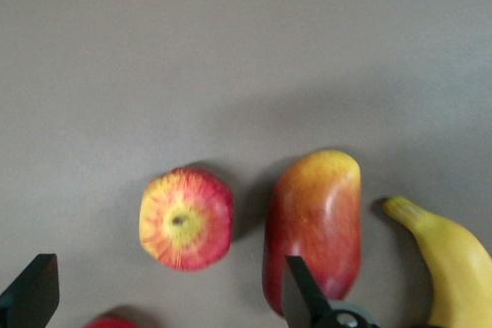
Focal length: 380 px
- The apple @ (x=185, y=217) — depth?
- 25 cm
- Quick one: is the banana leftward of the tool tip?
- nope
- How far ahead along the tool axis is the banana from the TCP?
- 8 cm
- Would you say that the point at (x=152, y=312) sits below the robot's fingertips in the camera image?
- yep
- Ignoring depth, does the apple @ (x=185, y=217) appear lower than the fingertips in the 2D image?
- nope
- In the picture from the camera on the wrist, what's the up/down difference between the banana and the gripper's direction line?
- down by 6 cm
